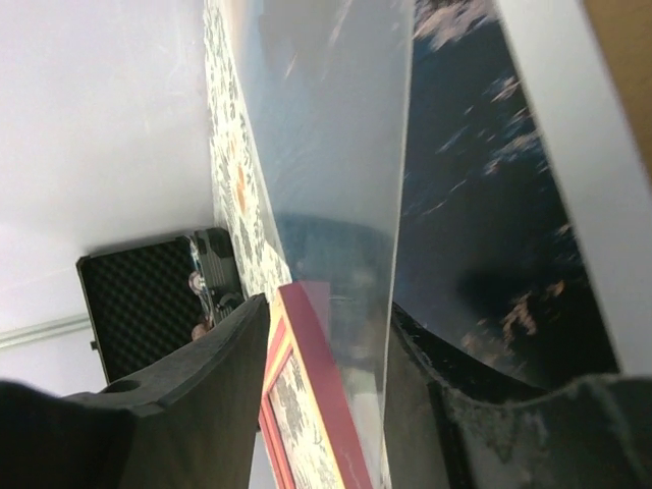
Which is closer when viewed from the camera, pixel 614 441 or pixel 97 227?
pixel 614 441

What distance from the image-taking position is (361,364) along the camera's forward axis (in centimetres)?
24.1

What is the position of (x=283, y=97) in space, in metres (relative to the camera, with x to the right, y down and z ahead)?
(-0.026, -0.089, 0.267)

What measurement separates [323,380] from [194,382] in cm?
21.2

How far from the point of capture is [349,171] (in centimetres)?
20.0

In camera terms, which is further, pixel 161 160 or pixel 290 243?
pixel 161 160

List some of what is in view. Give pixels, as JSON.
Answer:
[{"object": "clear sheet", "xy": [333, 123]}]

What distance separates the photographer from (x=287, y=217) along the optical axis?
31.7 centimetres

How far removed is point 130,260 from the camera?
32.46 inches

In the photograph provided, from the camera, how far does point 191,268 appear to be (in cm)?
86.3

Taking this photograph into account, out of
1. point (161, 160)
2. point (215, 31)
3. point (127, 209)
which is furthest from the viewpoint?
point (127, 209)

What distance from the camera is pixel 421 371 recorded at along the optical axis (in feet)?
0.27

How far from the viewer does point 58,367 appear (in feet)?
3.19

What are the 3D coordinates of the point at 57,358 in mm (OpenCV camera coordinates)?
(-610, 258, 982)

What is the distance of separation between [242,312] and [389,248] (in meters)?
0.08

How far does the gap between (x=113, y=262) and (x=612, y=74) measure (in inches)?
34.03

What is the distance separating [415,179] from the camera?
0.490 feet

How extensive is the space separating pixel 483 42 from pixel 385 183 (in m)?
0.07
